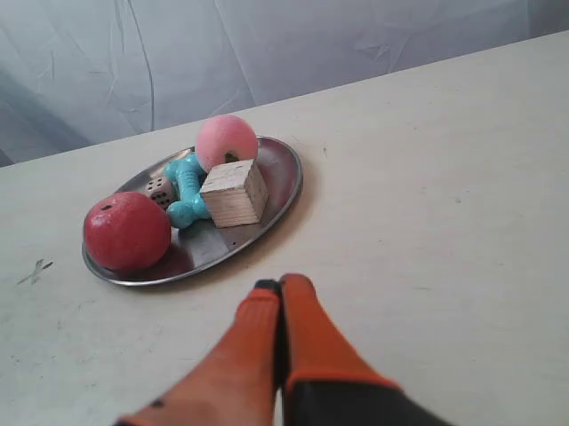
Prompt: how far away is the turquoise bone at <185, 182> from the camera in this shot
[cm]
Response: 52.1 cm

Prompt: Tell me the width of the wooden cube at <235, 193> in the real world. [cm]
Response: 6.9 cm

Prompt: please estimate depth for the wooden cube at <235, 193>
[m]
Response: 0.434 m

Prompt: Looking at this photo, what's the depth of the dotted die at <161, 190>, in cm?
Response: 54.5 cm

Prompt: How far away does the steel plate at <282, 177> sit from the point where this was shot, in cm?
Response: 51.0 cm

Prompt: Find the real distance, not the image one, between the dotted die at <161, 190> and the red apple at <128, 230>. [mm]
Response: 131 mm

